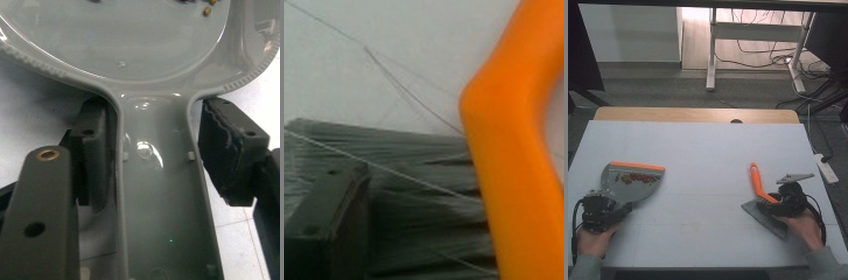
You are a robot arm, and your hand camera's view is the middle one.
- the depth at the orange handle near (533, 179)? Use cm.
- 9.0 cm
- Between point (397, 91) and point (552, 187), which is at greater depth?
- Point (397, 91)
- The grey bristles near (412, 221) are how far from the camera? Use cm.
- 9.9 cm
- Tell me the distance from the camera to point (342, 142). Use cm.
- 11.9 cm
